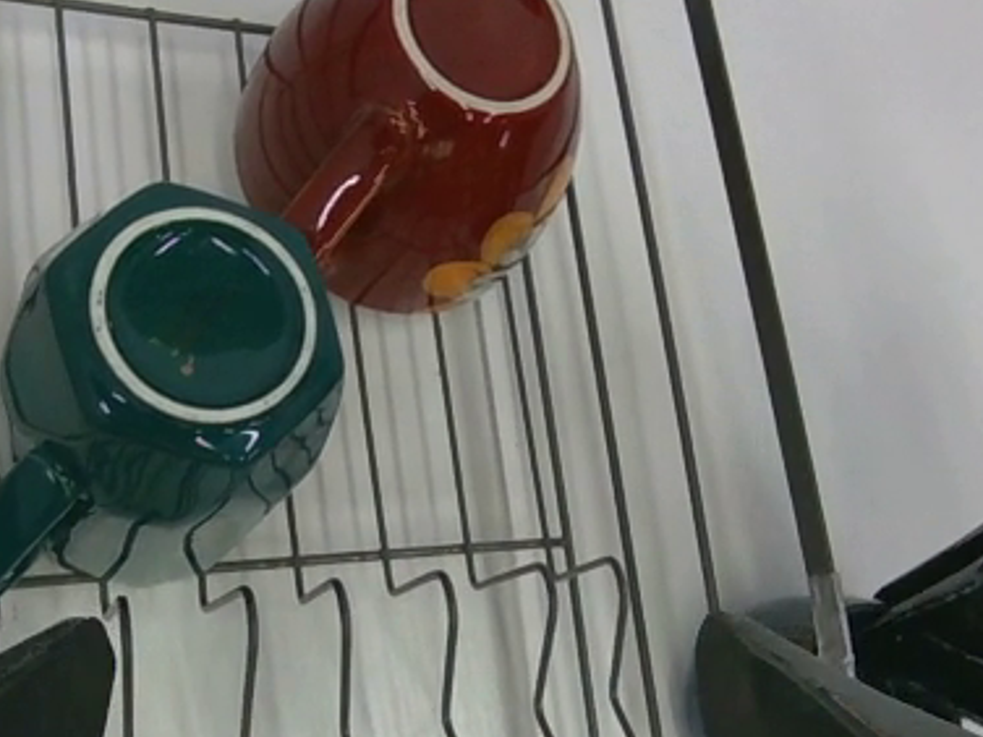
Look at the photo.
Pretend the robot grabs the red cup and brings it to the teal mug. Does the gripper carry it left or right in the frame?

Left.

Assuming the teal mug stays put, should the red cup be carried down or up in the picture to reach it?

Down.

